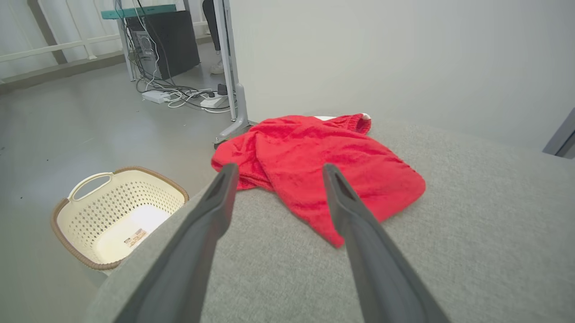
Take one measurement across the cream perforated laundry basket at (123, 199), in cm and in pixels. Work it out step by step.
Real span ≈ 27.3 cm
Endpoints: (69, 251), (154, 171)
Span in the image = √((154 - 69)² + (251 - 171)²) = 117 px
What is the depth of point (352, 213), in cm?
7.5
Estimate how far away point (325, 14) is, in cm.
62.8
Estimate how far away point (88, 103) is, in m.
1.624
